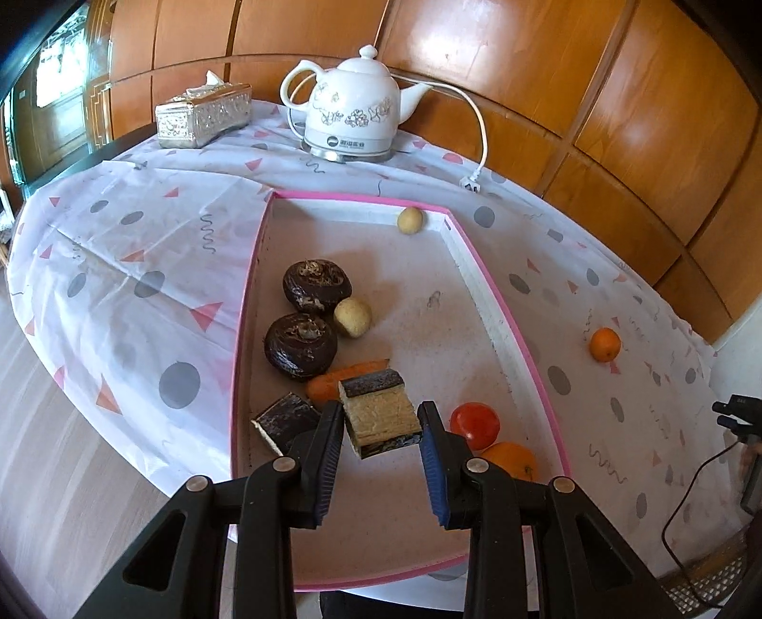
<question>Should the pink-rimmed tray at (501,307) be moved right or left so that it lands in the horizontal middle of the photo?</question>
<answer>left</answer>
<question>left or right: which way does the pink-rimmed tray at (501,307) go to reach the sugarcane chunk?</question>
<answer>left</answer>
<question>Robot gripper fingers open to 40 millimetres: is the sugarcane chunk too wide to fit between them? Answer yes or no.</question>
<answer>No</answer>
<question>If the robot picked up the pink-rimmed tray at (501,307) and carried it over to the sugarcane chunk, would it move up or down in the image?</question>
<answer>down</answer>
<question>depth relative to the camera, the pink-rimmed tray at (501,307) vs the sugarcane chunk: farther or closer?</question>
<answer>farther</answer>
